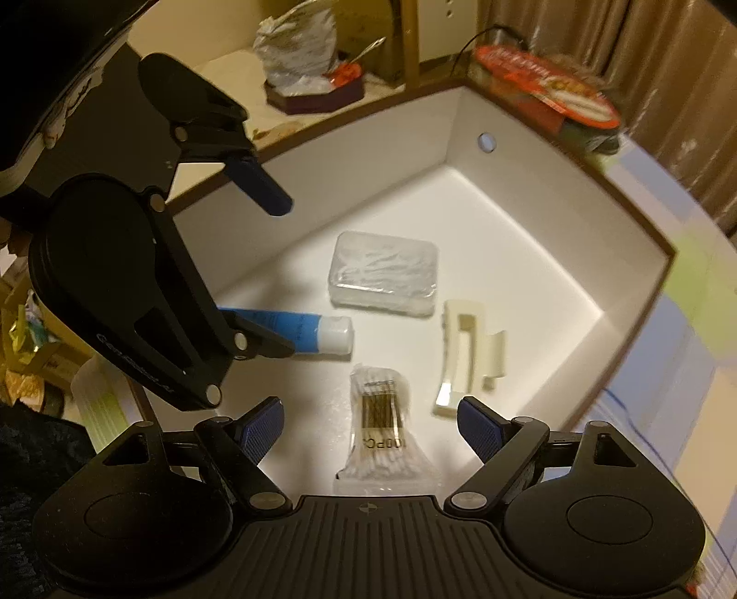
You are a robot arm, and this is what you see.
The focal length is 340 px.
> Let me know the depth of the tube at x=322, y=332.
about 0.238 meters
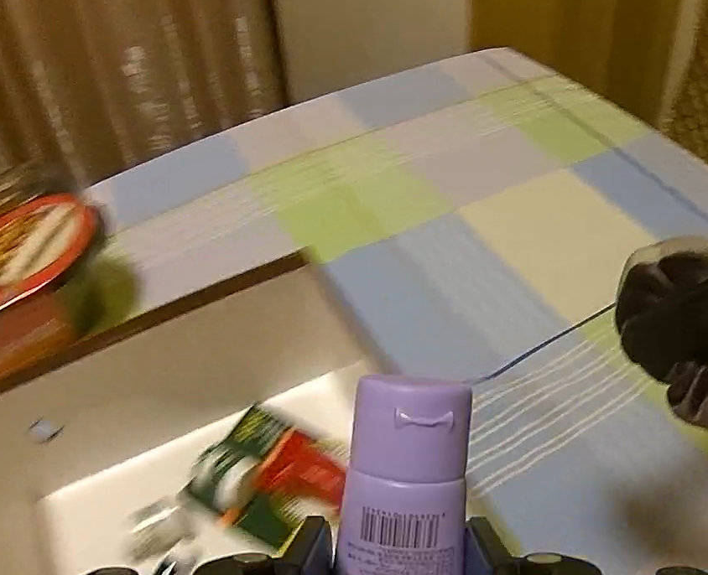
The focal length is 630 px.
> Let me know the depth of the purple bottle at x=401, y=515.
about 0.128 meters
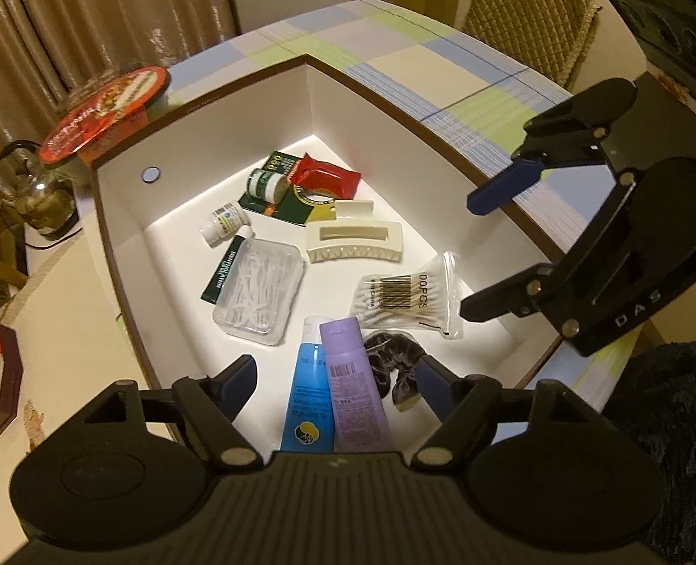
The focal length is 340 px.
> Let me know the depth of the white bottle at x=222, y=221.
about 0.300 meters
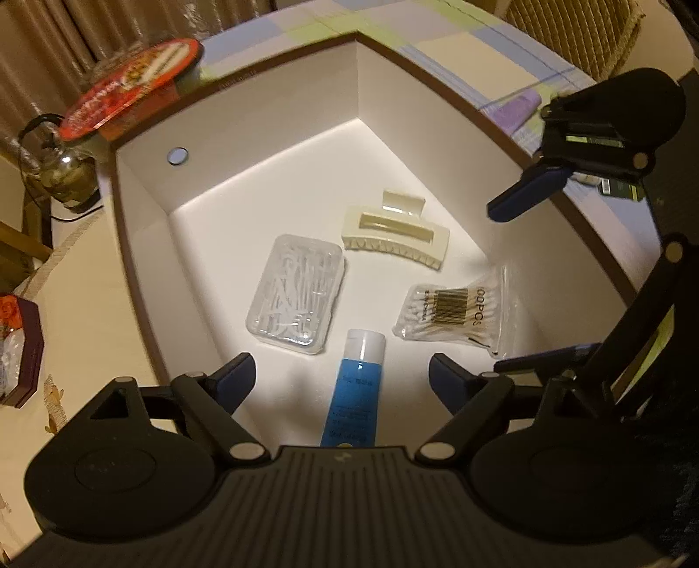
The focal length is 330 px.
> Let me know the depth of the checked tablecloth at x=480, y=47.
about 0.410 meters
